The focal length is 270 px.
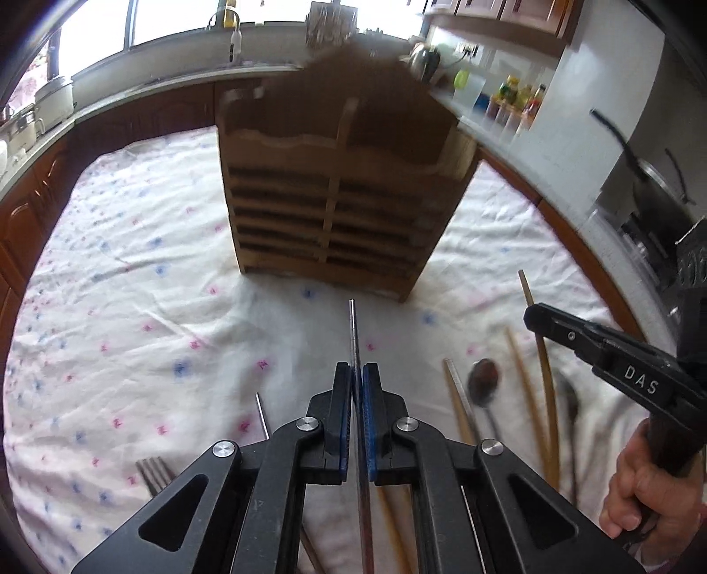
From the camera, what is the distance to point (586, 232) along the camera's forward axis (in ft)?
1.177

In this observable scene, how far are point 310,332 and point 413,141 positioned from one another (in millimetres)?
155

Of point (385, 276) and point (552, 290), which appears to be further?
point (552, 290)

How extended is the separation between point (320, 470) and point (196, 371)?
5.21 inches

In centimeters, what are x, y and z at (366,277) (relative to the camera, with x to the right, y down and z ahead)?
(0.6, -1.9, 20.5)

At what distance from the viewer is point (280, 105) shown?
149 mm

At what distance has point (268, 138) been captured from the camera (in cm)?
12.2

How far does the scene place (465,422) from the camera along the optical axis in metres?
0.170

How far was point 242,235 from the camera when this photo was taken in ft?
0.586

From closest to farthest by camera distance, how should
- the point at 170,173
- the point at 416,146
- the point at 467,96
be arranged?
the point at 416,146, the point at 170,173, the point at 467,96

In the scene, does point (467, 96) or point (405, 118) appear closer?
point (405, 118)

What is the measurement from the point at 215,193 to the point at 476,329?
306mm

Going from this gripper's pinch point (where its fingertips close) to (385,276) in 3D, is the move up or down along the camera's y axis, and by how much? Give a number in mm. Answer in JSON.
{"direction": "up", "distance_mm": 54}

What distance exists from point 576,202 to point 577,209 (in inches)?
2.72

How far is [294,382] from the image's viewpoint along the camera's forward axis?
16.6 centimetres

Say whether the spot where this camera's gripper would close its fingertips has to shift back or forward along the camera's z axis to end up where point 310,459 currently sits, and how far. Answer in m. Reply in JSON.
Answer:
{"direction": "back", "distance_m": 0.065}

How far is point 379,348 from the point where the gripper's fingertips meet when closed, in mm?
64

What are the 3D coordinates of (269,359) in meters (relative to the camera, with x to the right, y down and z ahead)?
(-0.059, 0.038, 0.170)

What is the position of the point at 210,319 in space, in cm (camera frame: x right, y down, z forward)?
(-10.7, 1.3, 17.6)

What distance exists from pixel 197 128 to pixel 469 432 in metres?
1.299

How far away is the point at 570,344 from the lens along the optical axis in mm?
129

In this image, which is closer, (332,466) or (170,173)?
(332,466)

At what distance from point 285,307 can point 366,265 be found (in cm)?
6.7

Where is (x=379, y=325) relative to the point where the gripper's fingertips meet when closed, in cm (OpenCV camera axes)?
(1.6, -1.7, 7.4)

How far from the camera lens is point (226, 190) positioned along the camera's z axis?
5.84 inches

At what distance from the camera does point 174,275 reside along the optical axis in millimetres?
190

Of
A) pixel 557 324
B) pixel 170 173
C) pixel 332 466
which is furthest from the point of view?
pixel 170 173
